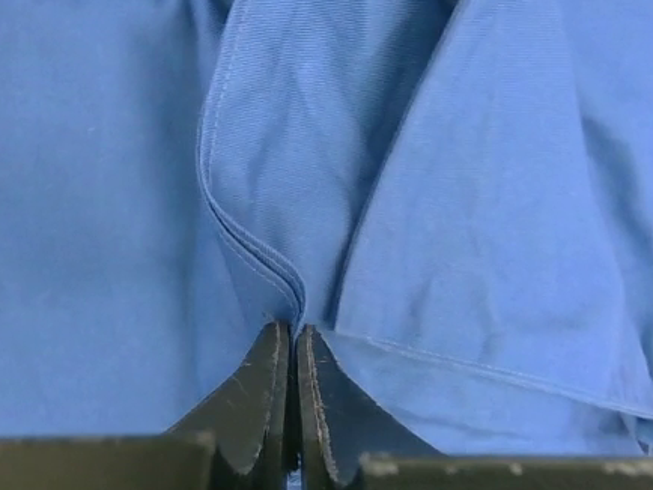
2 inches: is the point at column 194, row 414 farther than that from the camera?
yes
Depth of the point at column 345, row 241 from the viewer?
7.6 inches
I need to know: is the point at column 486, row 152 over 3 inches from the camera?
yes
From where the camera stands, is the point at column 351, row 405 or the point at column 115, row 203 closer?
the point at column 351, row 405
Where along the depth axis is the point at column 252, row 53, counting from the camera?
6.6 inches
